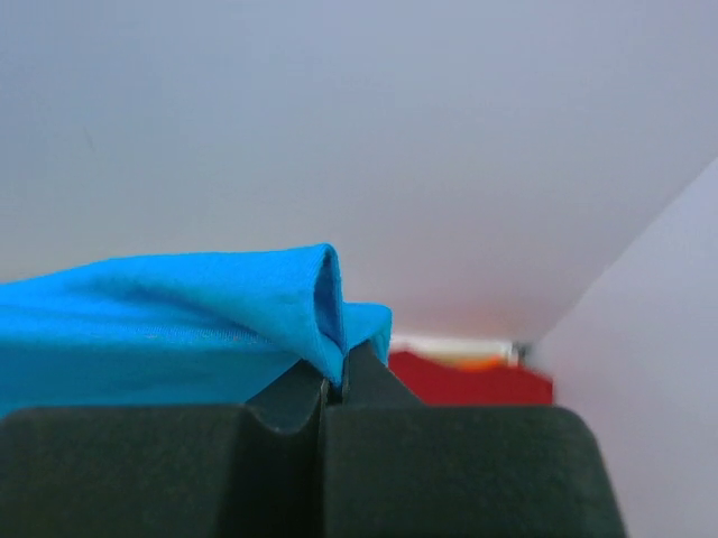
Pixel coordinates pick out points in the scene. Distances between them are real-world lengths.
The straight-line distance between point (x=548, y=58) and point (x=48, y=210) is 19 inches.
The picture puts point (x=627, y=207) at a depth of 17 inches.
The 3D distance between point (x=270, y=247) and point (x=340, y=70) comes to 9 inches.
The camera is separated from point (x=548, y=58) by 12 inches.
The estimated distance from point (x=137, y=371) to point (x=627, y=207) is 18 inches.
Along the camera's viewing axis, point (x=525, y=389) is 22 inches out.
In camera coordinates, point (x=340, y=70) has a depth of 13 inches.
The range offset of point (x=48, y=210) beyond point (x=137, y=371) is 13 inches.
